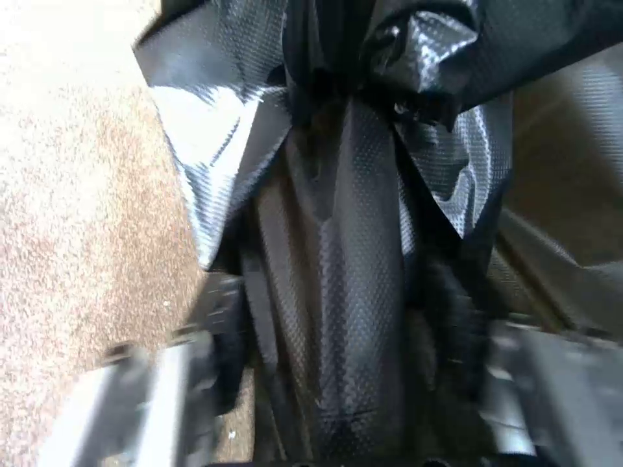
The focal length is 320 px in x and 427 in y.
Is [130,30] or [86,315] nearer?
[86,315]

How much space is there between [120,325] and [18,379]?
0.267 ft

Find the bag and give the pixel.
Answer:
(344,259)

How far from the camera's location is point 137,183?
32.7 centimetres

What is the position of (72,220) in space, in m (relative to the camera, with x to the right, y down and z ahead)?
(-0.232, -0.012, 0.304)

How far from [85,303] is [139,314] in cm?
4.8

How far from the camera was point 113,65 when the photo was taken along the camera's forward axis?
0.346 meters

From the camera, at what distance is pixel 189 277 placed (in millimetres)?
320

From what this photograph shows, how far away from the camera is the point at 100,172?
320 mm

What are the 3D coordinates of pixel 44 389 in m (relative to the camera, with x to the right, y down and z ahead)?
(-0.231, 0.099, 0.271)

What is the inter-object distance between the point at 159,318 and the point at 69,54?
238 millimetres

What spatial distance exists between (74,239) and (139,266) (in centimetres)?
6.3

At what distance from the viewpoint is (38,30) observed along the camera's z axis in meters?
0.333

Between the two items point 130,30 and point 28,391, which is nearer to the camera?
point 28,391

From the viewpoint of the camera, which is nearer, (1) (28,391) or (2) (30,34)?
(1) (28,391)

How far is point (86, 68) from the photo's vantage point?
338 mm

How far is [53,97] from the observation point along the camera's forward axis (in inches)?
12.72

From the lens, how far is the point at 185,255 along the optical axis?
324mm
